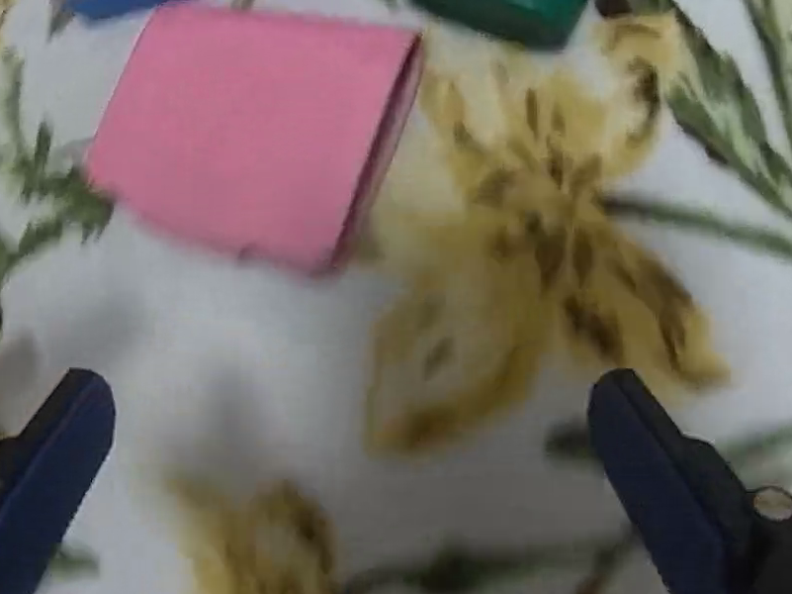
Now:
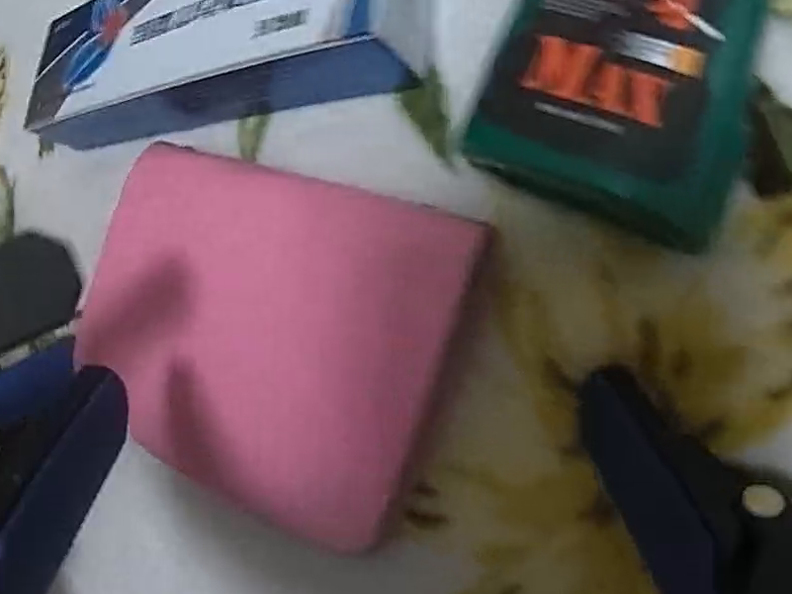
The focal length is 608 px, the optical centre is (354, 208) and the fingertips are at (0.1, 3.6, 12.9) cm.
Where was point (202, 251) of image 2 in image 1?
[202, 72]
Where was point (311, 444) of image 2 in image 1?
[282, 189]
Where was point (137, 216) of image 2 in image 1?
[150, 54]
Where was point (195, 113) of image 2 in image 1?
out of view
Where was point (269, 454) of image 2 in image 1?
[247, 204]
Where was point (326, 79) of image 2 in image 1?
out of view
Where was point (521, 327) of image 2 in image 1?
[441, 105]
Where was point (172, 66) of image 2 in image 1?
out of view
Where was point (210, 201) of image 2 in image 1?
[210, 38]
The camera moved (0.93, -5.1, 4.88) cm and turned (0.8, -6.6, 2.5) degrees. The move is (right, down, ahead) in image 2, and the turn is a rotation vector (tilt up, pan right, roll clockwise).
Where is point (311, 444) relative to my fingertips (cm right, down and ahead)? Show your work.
Same point in image 1: (282, 189)
Lens distortion: small
With the camera's turn undone = (282, 189) rotated by (-0.8, 6.6, -2.5) degrees = (352, 199)
Disparity in y = 199 - 444 = -245 px
Pixels from centre = 199 - 208 = -9 px
Depth = (focal length × move down - pixels from centre × move ahead) / disparity = (608 × (-5.1) - (-9) × 4.88) / (-245) = (-3100.8 - (-43.92)) / (-245) = -3056.88 / (-245) = 12.5 cm
Right of the camera ≈ -0.9 cm
Down from the camera ≈ 5.1 cm
From the fingertips = (right, down, depth) - fingertips = (-0.9, 5.1, 12.5) - (0.1, 3.6, 12.9) = (-1.0, 1.5, -0.4) cm
Would closing now pinch that exact spot? maybe
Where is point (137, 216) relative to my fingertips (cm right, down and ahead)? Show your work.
Same point in image 1: (150, 54)
Lens distortion: too large to triangulate
Estimated depth ≈ 15.6 cm
Right of the camera ≈ -5.8 cm
Down from the camera ≈ 0.2 cm
From the fingertips = (right, down, depth) - fingertips = (-5.8, 0.2, 15.6) - (0.1, 3.6, 12.9) = (-5.9, -3.4, 2.7) cm
Would closing now pinch that exact spot? no
